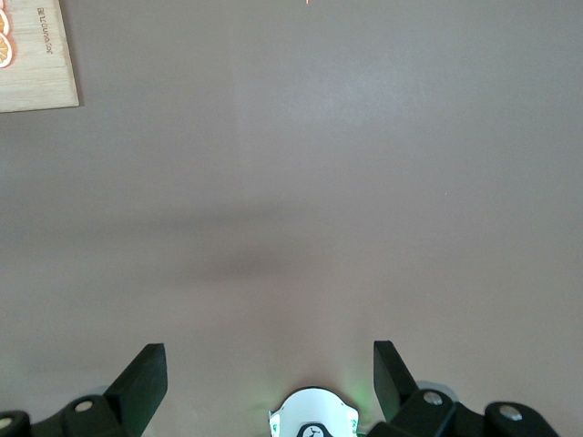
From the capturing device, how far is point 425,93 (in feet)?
2.002

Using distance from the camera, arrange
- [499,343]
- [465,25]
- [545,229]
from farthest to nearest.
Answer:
[499,343]
[545,229]
[465,25]

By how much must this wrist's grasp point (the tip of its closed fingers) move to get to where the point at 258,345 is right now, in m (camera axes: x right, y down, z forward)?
(-0.062, 0.199, 0.559)

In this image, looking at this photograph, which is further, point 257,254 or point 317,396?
point 317,396

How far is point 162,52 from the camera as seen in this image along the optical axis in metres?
0.605

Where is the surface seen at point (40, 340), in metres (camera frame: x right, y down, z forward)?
(-0.530, 0.253, 0.730)

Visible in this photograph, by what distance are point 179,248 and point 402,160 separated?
1.470ft

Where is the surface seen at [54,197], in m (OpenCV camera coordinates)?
(-0.455, -0.043, 0.664)

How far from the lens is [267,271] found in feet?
2.255

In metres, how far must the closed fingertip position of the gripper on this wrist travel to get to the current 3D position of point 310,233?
0.508

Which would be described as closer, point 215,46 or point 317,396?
point 215,46

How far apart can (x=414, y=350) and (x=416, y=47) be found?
1.883 ft

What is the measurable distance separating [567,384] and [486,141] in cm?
54.2

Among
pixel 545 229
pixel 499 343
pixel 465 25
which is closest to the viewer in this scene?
pixel 465 25

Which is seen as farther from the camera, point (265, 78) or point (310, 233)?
point (310, 233)

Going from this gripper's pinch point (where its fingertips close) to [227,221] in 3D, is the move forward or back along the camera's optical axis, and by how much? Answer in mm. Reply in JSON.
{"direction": "forward", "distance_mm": 504}

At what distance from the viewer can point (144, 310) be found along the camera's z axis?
71.1cm

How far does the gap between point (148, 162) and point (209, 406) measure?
0.529 m

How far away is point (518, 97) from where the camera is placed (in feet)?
1.996

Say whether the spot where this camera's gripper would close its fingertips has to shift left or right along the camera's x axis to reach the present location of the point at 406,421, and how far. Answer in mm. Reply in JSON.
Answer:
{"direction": "right", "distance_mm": 41}

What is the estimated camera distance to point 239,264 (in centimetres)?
68.6

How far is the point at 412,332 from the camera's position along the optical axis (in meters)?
0.710

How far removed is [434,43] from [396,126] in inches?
5.81

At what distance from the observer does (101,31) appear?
59.9cm

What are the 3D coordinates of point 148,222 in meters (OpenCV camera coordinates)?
(-0.278, 0.005, 0.671)

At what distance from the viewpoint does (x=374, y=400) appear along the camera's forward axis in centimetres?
74.5

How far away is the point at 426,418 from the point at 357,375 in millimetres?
700
